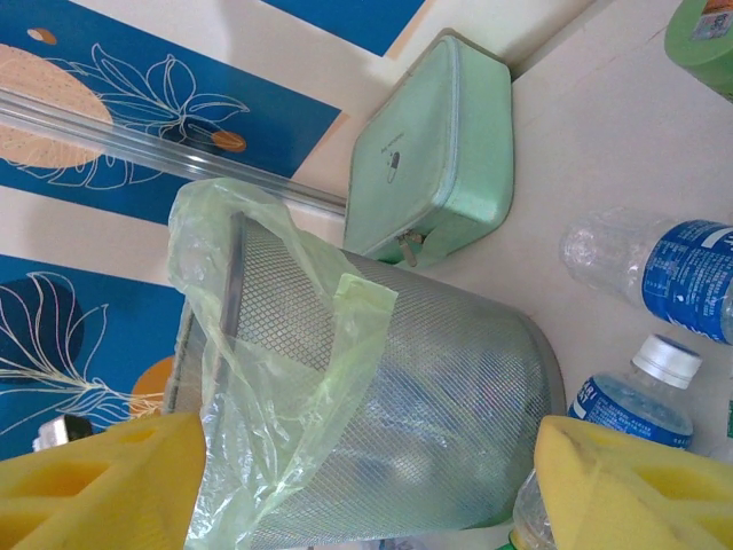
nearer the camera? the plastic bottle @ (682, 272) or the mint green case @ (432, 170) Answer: the plastic bottle
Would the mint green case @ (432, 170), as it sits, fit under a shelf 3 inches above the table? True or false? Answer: false
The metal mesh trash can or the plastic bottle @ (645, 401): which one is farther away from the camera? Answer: the metal mesh trash can
